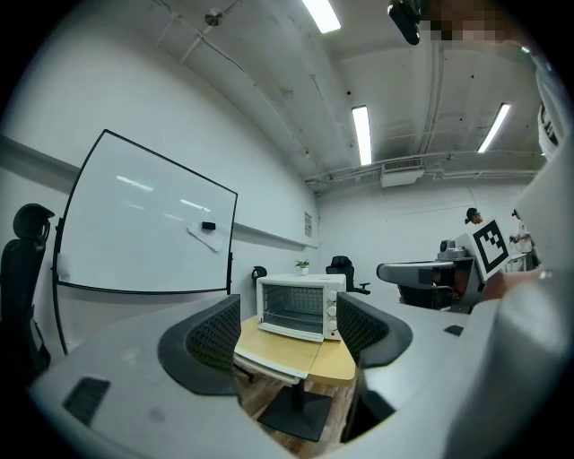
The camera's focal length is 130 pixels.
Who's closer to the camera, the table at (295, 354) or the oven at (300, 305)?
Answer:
The table
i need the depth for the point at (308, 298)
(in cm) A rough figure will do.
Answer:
76 cm
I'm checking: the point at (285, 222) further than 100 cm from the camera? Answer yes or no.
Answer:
Yes
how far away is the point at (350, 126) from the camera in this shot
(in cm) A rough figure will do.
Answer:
189 cm
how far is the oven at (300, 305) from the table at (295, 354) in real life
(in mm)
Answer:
389 mm
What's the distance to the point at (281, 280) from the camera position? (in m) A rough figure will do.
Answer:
0.61 m
